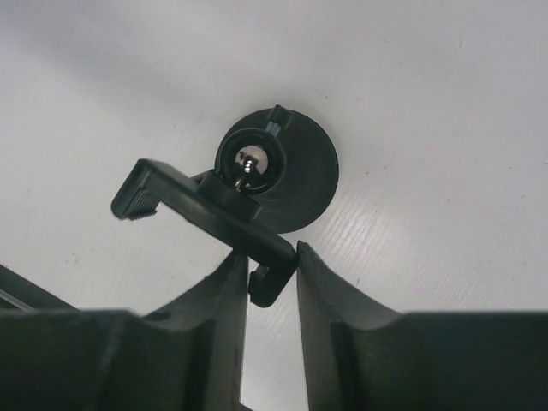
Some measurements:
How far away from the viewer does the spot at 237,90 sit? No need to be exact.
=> 30 centimeters
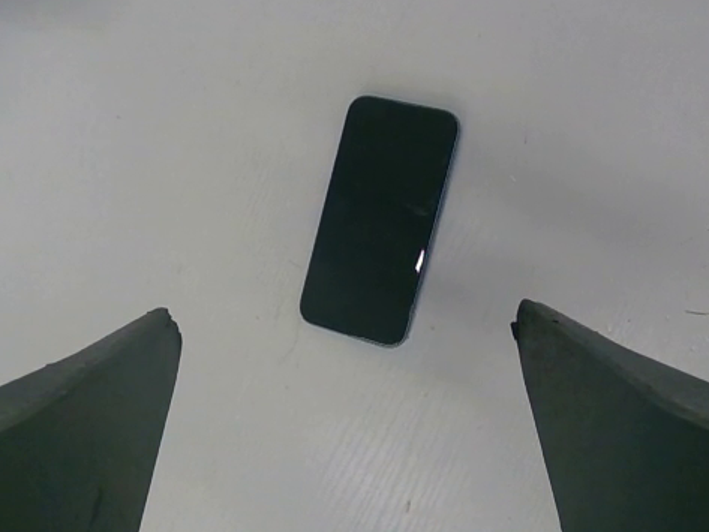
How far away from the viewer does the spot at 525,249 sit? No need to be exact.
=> 34 centimeters
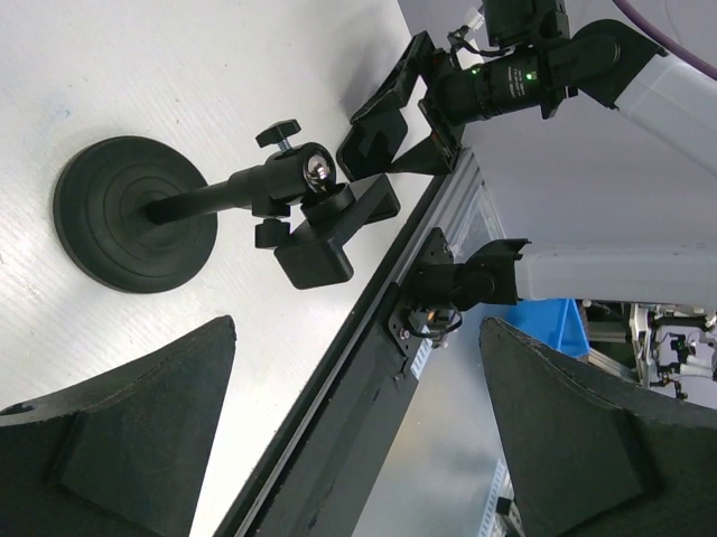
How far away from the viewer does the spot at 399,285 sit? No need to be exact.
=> 57 centimeters
